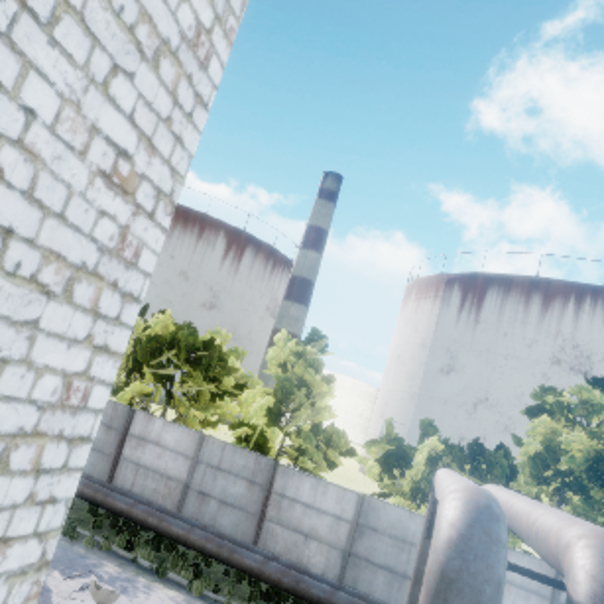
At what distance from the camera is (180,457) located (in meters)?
23.1

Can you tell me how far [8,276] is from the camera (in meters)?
3.85

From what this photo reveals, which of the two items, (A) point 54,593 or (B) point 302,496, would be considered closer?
(A) point 54,593

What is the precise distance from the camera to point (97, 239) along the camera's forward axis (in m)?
4.72

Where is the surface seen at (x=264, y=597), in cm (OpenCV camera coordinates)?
(-133, 864, 1990)

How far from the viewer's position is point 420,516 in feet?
70.3

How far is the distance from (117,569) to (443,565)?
14601 mm

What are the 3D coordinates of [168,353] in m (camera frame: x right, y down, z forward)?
(-5.97, 2.10, 27.14)

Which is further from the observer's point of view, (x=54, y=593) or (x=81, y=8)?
(x=54, y=593)

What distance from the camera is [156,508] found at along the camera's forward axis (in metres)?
20.8

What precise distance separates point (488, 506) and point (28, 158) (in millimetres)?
4706

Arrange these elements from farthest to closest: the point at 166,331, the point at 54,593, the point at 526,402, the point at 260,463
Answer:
the point at 526,402 > the point at 166,331 > the point at 260,463 > the point at 54,593

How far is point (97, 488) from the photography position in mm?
20329

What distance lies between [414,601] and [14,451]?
46.1 ft

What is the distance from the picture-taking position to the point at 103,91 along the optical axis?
4283 millimetres

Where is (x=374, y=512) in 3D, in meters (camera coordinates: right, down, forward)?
(2.09, 6.58, 21.66)

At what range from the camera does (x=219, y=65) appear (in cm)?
598

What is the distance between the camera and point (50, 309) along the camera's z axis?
14.4ft

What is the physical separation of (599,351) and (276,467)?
6732cm

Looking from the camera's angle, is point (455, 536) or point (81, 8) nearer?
point (81, 8)

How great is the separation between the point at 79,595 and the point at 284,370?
12.7 m

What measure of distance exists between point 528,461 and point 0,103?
89.0 ft

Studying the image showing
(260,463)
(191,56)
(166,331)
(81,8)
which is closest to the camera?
(81,8)
